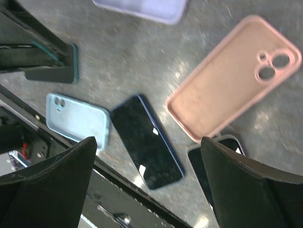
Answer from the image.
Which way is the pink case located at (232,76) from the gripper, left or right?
right

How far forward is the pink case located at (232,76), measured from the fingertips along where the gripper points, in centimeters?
about 9.8 cm

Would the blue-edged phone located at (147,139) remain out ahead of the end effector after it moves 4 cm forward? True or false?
true

